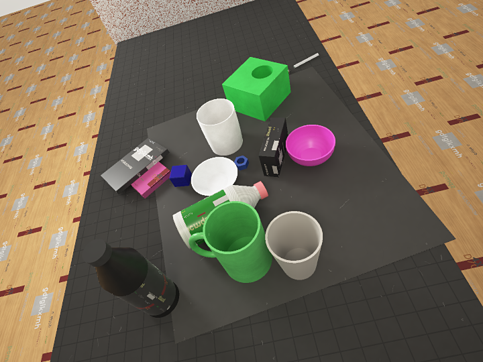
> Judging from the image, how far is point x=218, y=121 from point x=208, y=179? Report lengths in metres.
0.141
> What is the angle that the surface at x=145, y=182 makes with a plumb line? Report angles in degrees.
90
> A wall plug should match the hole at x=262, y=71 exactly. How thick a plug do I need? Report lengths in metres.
0.049
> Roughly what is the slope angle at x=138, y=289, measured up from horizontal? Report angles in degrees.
90
